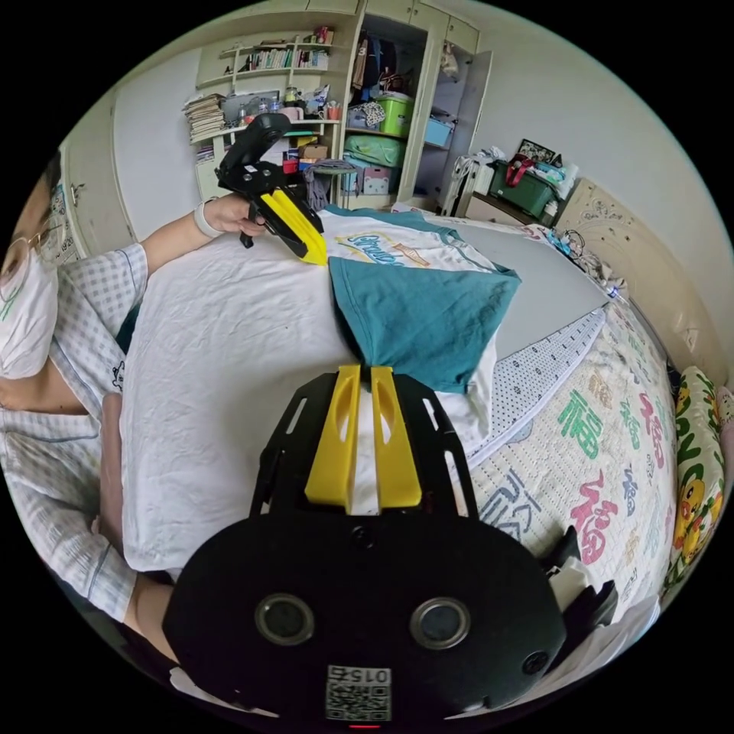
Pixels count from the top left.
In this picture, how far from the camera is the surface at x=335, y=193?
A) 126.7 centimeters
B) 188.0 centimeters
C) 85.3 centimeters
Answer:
B
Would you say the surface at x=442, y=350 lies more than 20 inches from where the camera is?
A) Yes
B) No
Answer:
B
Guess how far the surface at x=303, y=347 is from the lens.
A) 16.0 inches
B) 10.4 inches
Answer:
B
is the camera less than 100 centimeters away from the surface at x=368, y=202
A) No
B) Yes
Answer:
A
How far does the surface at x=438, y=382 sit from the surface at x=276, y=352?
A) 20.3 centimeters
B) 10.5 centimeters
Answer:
A
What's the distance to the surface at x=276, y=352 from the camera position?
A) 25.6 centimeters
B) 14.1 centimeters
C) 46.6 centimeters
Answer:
A
